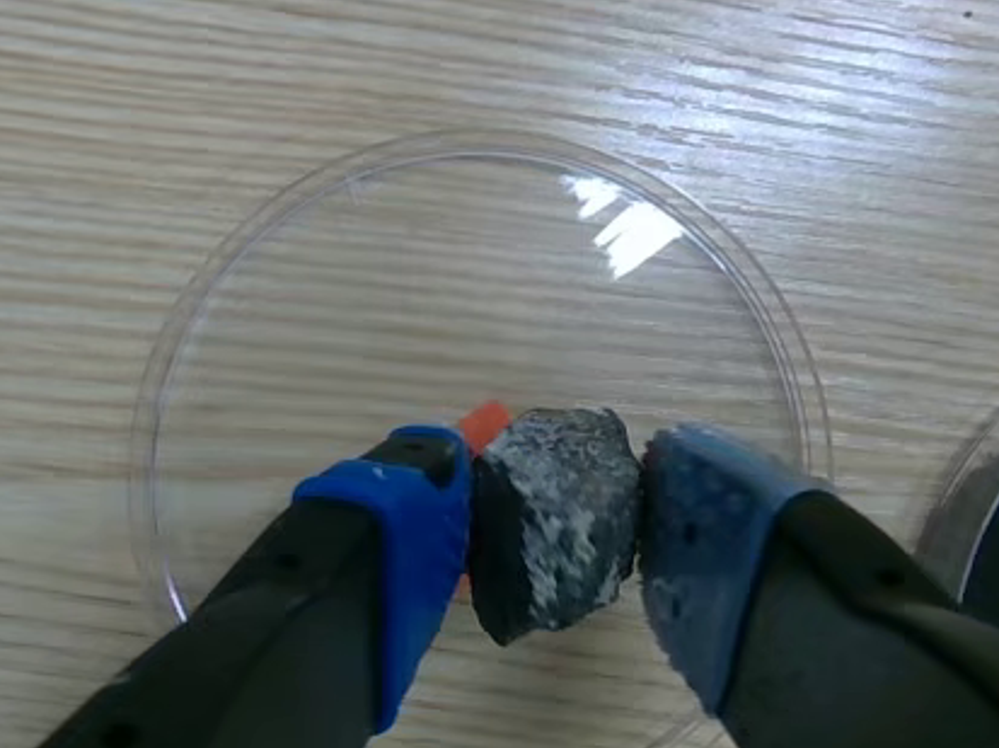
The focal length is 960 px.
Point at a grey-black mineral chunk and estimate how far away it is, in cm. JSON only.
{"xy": [555, 485], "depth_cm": 13.1}
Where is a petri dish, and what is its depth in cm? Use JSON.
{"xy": [453, 269], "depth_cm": 13.8}
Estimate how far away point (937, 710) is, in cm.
8.1
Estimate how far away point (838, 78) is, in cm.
14.1
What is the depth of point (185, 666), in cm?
8.2
